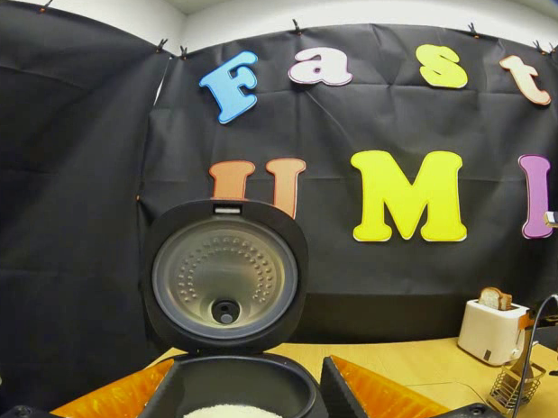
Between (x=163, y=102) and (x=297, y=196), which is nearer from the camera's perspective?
(x=297, y=196)

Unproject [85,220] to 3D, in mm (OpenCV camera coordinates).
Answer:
(-632, 22, 785)

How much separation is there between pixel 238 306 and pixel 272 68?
3.317ft

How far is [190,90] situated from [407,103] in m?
0.85

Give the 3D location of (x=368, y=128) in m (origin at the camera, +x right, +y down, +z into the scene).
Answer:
(0.284, -0.296, 0.851)

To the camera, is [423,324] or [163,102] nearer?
[423,324]

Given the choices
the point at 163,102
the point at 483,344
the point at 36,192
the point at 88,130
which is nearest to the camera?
the point at 483,344

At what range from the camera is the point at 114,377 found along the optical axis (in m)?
0.73

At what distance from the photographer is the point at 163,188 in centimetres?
97.3

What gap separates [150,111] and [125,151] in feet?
0.82

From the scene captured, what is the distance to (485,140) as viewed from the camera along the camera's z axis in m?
0.72

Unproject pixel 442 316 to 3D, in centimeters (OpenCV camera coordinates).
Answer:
(49.7, 34.3, 69.9)

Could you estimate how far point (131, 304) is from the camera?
0.88 m

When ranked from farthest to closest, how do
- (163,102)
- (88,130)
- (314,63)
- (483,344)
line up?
(163,102)
(314,63)
(88,130)
(483,344)

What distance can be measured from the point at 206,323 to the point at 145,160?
0.87m

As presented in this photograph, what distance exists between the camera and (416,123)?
2.629ft

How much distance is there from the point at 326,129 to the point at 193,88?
0.61m

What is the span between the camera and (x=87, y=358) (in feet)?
2.21

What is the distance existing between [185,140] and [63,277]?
2.300 feet

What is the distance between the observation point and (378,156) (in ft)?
2.71

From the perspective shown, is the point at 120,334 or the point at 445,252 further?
the point at 120,334

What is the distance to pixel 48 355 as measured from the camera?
560 millimetres

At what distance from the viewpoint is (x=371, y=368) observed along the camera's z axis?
570 millimetres
